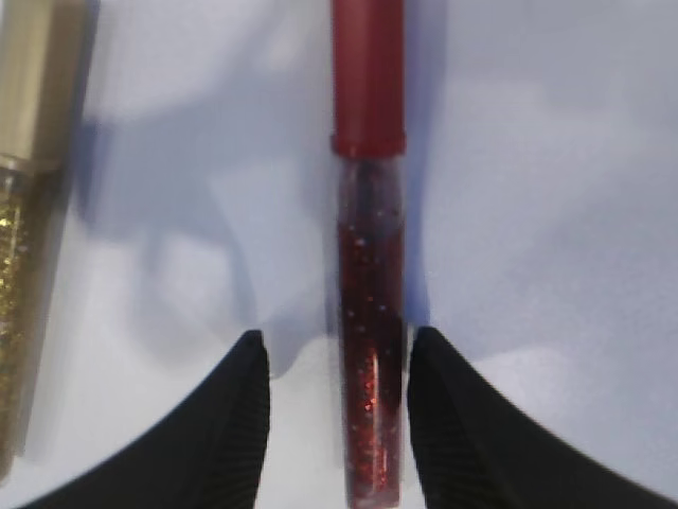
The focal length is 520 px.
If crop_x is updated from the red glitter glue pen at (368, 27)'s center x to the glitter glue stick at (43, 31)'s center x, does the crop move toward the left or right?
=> Left
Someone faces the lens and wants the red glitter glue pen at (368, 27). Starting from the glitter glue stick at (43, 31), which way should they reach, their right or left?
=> Left
